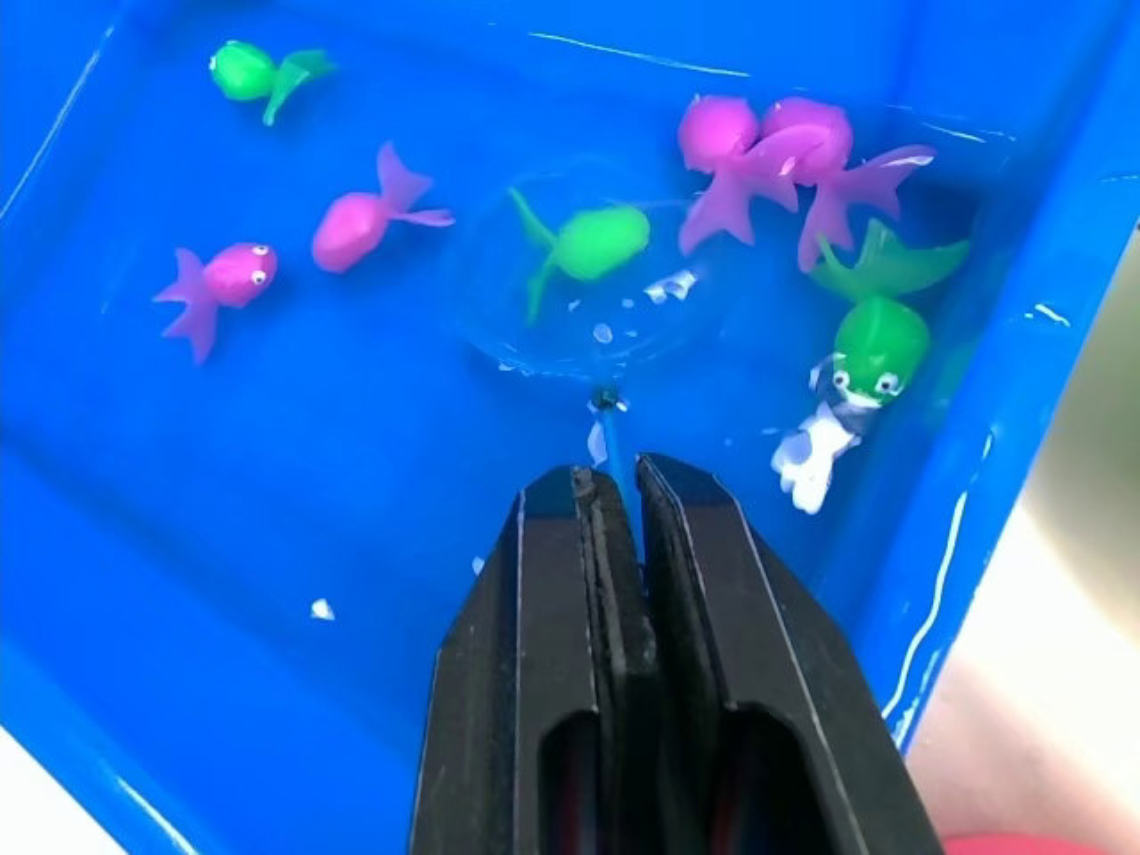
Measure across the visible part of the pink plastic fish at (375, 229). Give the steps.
Physical size ≈ 3.6 cm
Edge pixels: (338, 271), (425, 176)
Apparent size = sqrt((425 - 338)^2 + (271 - 176)^2) = 129 px
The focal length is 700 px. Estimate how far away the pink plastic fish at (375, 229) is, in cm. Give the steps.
Depth = focal length * physical size / apparent size = 700 * 3.6 / 129 = 19.5 cm
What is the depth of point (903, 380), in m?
0.136
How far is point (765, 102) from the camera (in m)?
0.168
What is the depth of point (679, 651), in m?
0.064
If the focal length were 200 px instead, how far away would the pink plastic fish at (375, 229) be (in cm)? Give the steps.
Depth = focal length * physical size / apparent size = 200 * 3.6 / 129 = 5.6 cm
